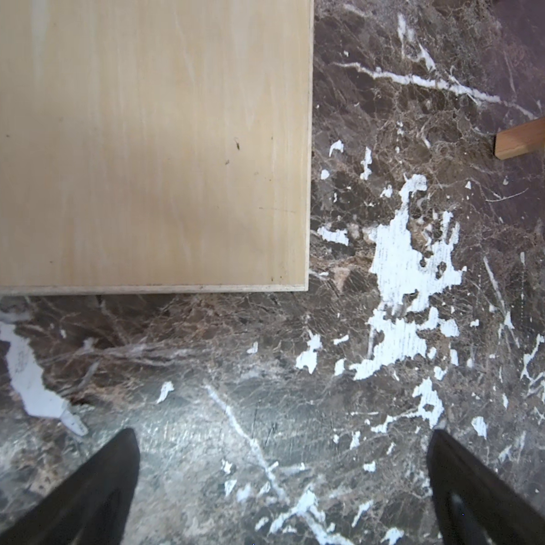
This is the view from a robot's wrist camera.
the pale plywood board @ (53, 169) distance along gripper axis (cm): 6.2
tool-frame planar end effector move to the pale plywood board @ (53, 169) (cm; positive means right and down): [-9.0, -6.8]
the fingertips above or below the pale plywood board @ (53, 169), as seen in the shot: below
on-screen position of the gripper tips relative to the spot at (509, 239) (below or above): below
